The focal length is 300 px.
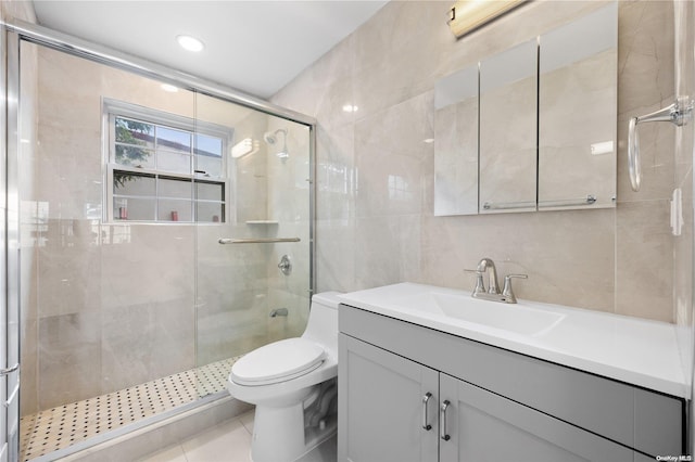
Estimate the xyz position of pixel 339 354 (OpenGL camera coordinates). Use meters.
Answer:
(-0.03, -0.53, -1.29)

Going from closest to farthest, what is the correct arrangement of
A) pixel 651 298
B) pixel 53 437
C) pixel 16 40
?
pixel 651 298, pixel 16 40, pixel 53 437

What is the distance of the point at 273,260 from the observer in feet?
7.32

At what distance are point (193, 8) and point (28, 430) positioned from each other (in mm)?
2501

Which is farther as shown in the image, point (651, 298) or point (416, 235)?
point (416, 235)

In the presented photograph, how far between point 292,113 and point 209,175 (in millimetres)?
723

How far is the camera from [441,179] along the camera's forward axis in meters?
1.46

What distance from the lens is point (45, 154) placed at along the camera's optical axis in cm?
183

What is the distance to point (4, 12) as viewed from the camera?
1.19 metres

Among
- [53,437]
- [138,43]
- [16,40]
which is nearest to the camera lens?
[16,40]

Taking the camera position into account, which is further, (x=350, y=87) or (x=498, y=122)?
(x=350, y=87)

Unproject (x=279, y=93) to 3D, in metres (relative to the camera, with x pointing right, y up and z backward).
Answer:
(-0.60, 1.22, -2.67)

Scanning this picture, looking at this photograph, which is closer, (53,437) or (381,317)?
(381,317)

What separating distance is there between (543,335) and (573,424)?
0.21m

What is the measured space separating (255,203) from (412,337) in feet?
4.97

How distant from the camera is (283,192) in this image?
220 cm

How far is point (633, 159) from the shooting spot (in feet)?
2.29

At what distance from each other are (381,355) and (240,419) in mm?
1311

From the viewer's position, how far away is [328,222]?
2.17 m

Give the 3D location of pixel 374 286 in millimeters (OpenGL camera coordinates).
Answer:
(161, -338, -1808)

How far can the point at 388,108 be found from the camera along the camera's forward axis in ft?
5.71

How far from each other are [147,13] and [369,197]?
66.8 inches

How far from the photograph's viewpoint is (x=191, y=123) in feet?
6.69
